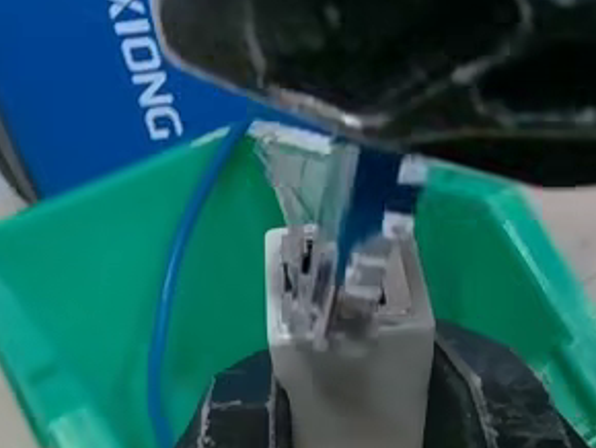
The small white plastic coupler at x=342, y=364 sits 8.3 cm from the camera.
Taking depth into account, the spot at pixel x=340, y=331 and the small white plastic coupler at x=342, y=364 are 0.4 cm apart.
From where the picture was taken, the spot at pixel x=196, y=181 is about 27.2 cm away.
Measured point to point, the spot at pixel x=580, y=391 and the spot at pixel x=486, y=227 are 4.2 cm apart.
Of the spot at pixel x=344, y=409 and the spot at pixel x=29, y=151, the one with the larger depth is the spot at pixel x=29, y=151.
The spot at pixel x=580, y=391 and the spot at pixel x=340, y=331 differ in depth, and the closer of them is the spot at pixel x=340, y=331.
